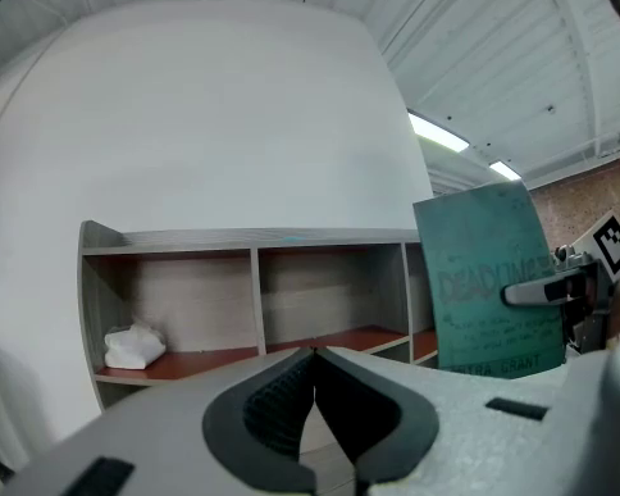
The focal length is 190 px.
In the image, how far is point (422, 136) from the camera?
1.640m

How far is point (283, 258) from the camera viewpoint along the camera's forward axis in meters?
0.447

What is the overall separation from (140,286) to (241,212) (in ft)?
0.923

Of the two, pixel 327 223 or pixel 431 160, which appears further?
pixel 431 160

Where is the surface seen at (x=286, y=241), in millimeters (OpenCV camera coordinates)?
(-39, -11, 320)

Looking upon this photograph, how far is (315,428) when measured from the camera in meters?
0.388

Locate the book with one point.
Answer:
(492,276)

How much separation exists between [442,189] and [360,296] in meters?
4.440

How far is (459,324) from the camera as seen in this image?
0.191 meters

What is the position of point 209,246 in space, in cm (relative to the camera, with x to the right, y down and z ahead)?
(-15.6, -0.3, 28.0)

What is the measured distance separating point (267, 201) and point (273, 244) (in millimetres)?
180

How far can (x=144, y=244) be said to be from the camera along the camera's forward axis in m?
0.345

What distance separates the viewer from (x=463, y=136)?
6.927 ft

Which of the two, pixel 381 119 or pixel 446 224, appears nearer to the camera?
pixel 446 224

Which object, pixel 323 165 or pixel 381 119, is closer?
pixel 323 165

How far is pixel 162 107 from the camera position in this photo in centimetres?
39.9

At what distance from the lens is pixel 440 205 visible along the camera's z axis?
235mm

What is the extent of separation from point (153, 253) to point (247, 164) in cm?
30.4
